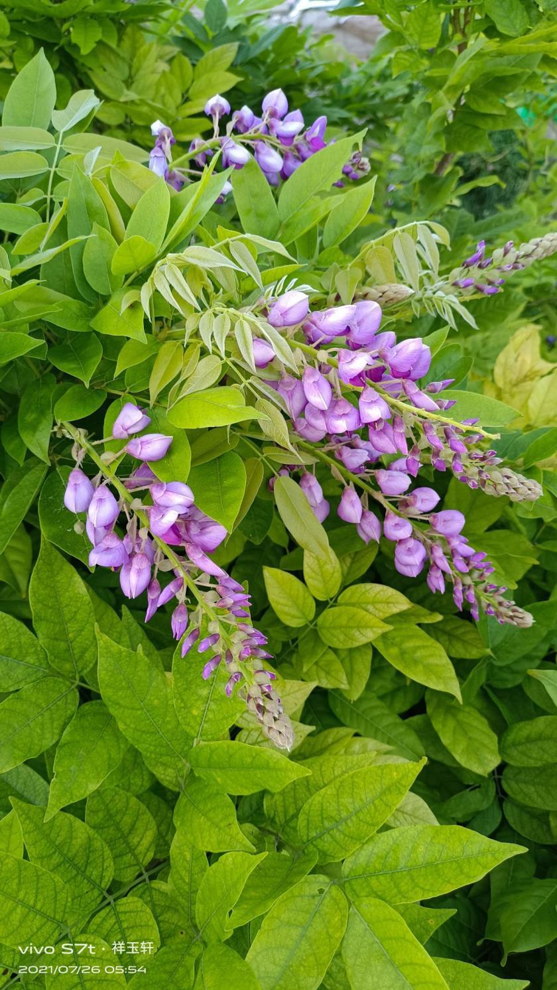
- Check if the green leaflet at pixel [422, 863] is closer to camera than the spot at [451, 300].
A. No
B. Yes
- B
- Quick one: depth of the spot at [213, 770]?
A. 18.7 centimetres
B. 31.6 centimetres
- B
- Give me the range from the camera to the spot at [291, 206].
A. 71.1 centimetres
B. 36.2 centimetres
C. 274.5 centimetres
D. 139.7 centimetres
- B
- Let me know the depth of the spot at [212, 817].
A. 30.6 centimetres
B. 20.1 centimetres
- A
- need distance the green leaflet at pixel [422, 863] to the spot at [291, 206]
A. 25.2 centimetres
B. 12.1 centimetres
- A
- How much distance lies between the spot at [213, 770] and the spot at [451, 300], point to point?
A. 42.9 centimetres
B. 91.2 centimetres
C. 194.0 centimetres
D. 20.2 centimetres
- D
